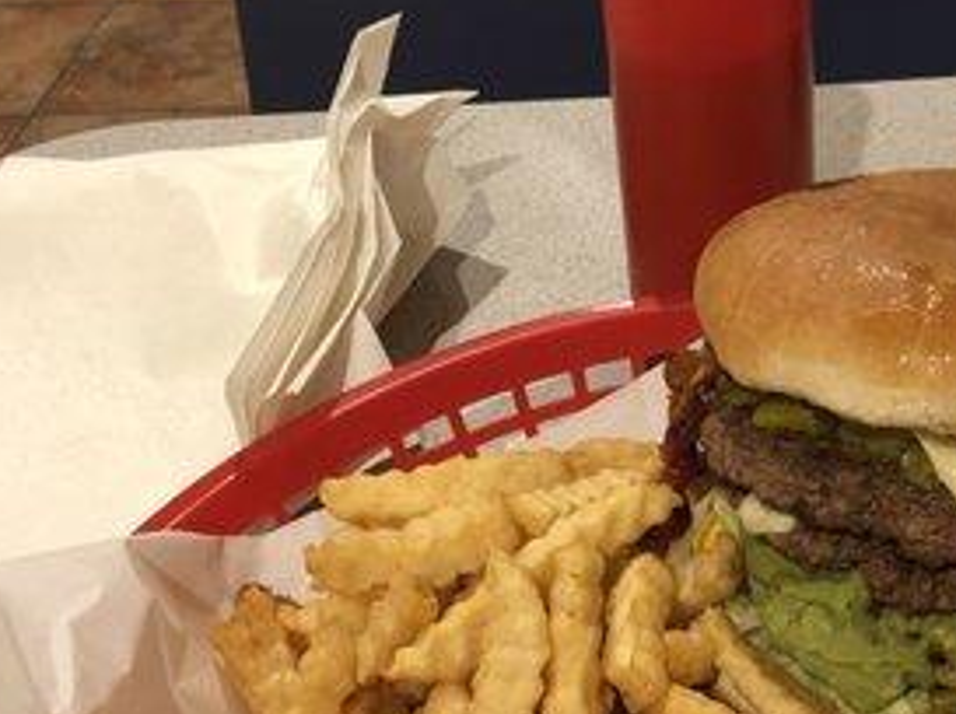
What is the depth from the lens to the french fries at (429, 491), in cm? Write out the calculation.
Edge pixels: (324, 508), (567, 467)
Real span across the line of sight ≈ 5.2 cm
Apparent span = √((567 - 324)² + (508 - 467)²) = 246 px
Focal length ≈ 1550 px
Distance from the camera = focal length × real span / apparent span = 1550 × 5.2 / 246 = 32.8 cm
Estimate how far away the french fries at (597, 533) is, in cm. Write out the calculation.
Edge pixels: (527, 571), (673, 490)
Real span across the line of sight ≈ 3.5 cm
Apparent span = √((673 - 527)² + (571 - 490)²) = 167 px
Distance from the camera = focal length × real span / apparent span = 1550 × 3.5 / 167 = 32.5 cm
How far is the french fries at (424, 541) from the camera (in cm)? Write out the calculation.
Edge pixels: (309, 575), (518, 533)
Real span across the line of sight ≈ 4.2 cm
Apparent span = √((518 - 309)² + (575 - 533)²) = 213 px
Distance from the camera = focal length × real span / apparent span = 1550 × 4.2 / 213 = 30.6 cm
